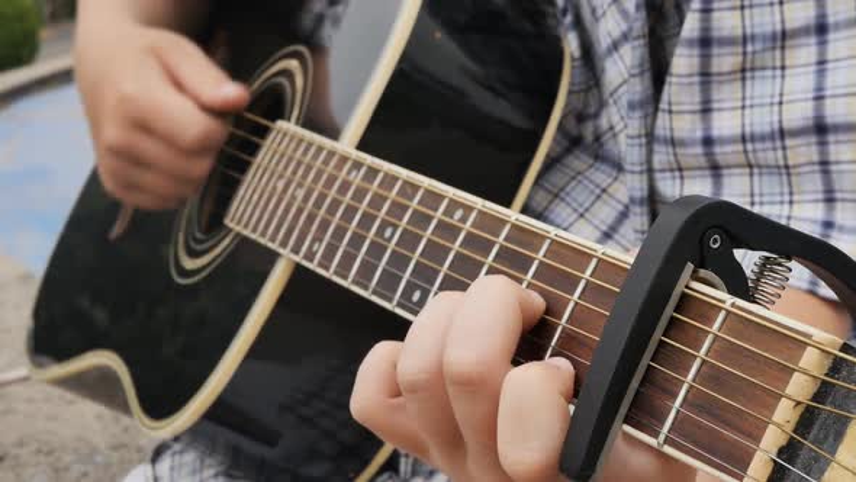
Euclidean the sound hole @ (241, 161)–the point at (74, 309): 142 mm
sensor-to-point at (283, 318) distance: 641 mm
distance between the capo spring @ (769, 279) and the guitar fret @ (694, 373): 40 mm
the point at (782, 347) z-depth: 438 mm
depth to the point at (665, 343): 454 mm
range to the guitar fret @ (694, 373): 451 mm
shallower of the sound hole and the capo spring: the capo spring
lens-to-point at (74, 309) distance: 797 mm
